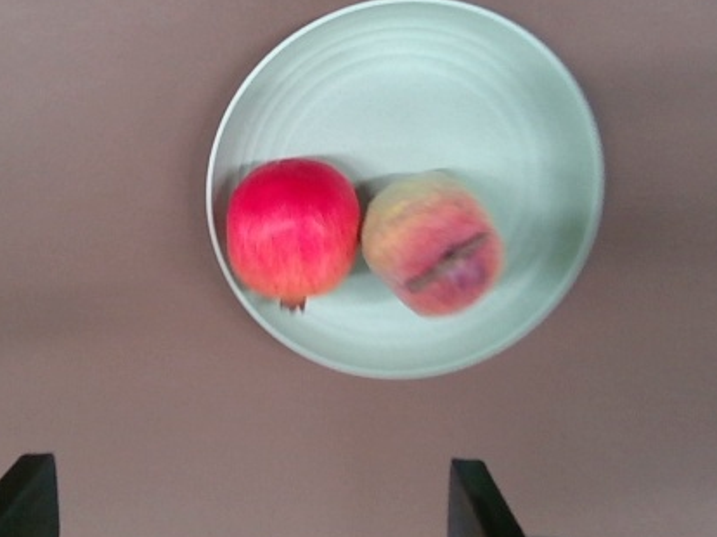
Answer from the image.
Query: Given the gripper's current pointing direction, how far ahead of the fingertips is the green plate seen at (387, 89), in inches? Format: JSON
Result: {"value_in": 9.4}
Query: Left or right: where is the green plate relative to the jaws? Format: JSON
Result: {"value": "right"}
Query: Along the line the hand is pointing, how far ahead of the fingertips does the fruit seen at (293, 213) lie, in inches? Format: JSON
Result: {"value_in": 7.5}
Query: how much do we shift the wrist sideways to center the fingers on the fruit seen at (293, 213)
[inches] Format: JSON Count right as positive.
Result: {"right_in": 0.3}
